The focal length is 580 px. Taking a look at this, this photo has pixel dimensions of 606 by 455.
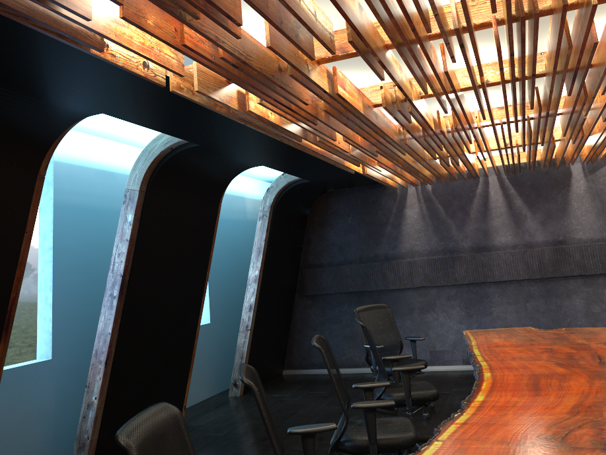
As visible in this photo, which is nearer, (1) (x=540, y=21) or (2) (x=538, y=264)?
(1) (x=540, y=21)

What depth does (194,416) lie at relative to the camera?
798 cm

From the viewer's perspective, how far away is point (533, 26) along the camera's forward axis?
3113mm

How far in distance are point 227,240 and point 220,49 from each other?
7167 mm

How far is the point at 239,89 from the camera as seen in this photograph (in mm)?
4261

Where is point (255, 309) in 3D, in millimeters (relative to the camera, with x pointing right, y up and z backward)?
(-722, -1212, -9071)

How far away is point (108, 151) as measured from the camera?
7.29m

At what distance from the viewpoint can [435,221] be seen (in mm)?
9734

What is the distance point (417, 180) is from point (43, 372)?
614cm

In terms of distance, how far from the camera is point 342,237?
10281 mm

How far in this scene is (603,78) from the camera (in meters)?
4.22

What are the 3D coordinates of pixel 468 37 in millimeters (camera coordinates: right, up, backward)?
(1448, 1642, -4879)

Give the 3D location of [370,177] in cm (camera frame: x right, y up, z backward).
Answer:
(96, 71, -829)

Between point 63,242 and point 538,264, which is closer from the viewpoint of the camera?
point 63,242

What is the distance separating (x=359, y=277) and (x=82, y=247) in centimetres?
489

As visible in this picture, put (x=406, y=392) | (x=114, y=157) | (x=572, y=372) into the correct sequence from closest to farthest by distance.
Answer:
(x=572, y=372) → (x=406, y=392) → (x=114, y=157)

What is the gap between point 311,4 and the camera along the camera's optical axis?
291 cm

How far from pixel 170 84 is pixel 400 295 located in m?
7.02

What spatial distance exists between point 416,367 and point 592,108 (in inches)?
123

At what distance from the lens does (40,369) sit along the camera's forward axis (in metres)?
6.11

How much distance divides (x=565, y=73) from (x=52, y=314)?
17.8 ft

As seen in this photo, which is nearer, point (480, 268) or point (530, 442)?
point (530, 442)

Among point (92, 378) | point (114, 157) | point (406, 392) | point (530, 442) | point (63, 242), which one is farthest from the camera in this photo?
point (114, 157)
